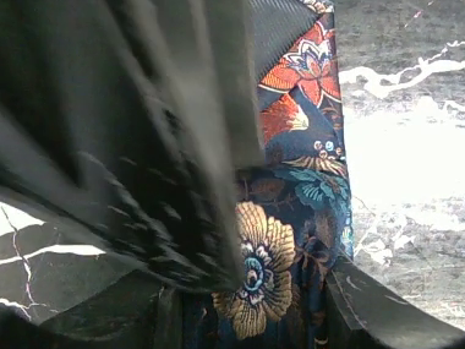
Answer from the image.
Input: Guess how far the dark blue flowered fabric necktie is from the lens.
A. 5.4 cm
B. 10.1 cm
Output: B. 10.1 cm
